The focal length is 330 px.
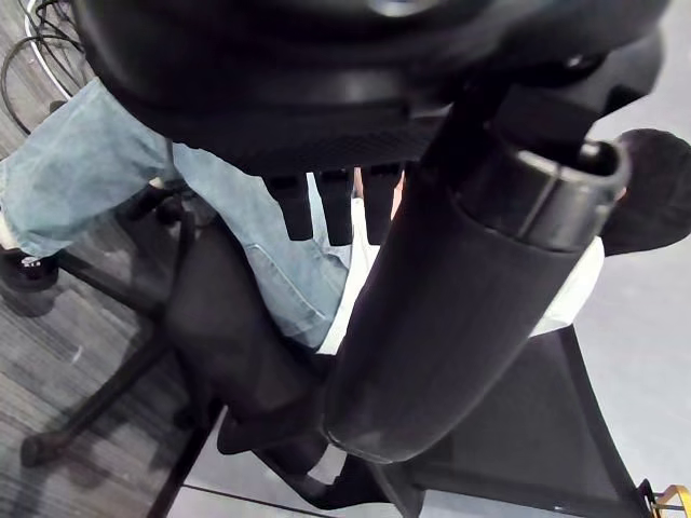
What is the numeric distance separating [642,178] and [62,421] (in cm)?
119.2

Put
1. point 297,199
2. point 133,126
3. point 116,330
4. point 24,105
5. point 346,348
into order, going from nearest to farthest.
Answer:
1. point 346,348
2. point 297,199
3. point 133,126
4. point 24,105
5. point 116,330

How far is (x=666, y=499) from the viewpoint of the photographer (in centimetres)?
48.5

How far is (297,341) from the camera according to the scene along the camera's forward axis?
50.3cm

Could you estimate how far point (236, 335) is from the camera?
42.8cm

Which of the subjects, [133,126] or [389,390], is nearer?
[389,390]

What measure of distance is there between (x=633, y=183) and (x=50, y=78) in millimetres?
1136

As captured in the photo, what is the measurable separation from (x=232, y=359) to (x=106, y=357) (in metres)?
0.53

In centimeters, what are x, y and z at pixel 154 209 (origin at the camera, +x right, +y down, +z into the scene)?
(-51.7, -15.8, 82.6)

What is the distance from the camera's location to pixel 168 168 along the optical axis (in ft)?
1.46

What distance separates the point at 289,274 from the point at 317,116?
39.9 centimetres

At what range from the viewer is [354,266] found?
48.0 centimetres

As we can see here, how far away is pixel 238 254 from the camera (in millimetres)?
464

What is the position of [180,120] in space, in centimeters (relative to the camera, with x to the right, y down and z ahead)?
(-2.8, -2.4, 5.2)

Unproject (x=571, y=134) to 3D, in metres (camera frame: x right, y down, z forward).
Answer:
(0.028, -0.018, 0.043)

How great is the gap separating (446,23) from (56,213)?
1.906ft

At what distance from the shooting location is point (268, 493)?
0.73m

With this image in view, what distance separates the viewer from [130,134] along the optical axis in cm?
39.6

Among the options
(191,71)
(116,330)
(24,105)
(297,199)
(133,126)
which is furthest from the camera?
(116,330)

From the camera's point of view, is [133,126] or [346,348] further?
[133,126]

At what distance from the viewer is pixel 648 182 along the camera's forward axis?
56.9 centimetres

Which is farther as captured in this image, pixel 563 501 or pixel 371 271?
pixel 563 501

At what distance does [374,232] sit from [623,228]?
66.6 centimetres
